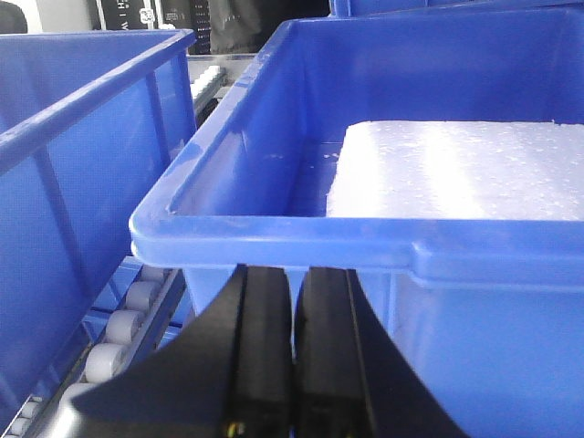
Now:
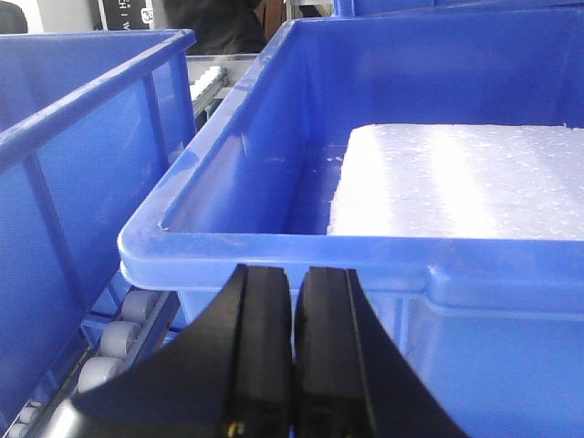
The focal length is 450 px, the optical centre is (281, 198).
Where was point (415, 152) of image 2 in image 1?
[408, 148]
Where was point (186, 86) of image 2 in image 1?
[187, 85]
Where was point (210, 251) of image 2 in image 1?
[215, 231]
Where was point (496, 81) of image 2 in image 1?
[488, 80]
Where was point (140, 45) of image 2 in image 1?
[141, 44]
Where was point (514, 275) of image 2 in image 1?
[490, 250]
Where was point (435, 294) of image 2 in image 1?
[419, 268]
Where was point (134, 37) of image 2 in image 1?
[135, 37]
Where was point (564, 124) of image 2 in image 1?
[552, 120]
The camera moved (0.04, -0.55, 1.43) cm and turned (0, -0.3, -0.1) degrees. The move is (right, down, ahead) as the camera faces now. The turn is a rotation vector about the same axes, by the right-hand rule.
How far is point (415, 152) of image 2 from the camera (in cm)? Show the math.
Match in image 1: (408, 148)
Lens distortion: small
Corrected for the turn = (408, 148) rotated by (0, 0.3, 0.1) degrees = (411, 148)
Parallax in x = 411 − 415 = -4 px, too small to triangulate
Depth ≈ 41.5 cm
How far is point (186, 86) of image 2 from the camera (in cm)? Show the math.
Match in image 1: (187, 85)
Lens distortion: small
Corrected for the turn = (187, 85) rotated by (0, 0.3, 0.1) degrees = (190, 85)
Parallax in x = 190 − 186 = 4 px, too small to triangulate
Depth ≈ 54.2 cm
